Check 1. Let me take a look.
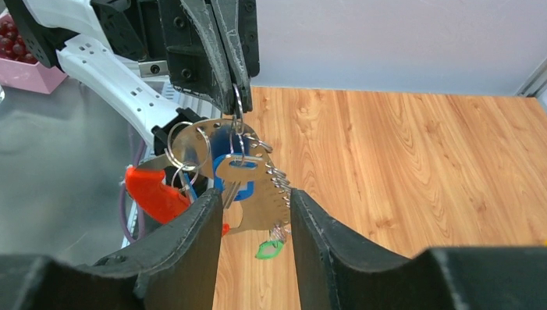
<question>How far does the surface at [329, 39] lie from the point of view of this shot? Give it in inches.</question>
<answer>28.0</answer>
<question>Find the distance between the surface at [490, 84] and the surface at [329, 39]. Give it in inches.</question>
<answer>16.3</answer>
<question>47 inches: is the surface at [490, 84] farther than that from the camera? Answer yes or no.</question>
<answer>no</answer>
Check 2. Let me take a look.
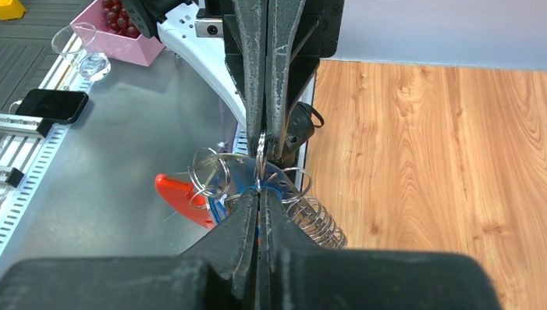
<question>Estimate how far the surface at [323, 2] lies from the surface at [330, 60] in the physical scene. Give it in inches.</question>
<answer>21.7</answer>
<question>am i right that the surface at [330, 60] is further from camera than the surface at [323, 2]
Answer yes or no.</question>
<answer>yes</answer>
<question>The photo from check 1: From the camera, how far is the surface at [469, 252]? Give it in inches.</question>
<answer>1.4</answer>
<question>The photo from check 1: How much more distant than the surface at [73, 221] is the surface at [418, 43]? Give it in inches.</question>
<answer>8.4</answer>
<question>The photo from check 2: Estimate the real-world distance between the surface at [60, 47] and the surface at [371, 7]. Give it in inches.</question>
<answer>25.5</answer>
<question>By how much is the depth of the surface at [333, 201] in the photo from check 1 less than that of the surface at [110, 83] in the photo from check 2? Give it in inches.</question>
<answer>4.8</answer>
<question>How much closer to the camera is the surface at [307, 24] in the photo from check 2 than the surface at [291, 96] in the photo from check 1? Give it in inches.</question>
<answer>22.3</answer>
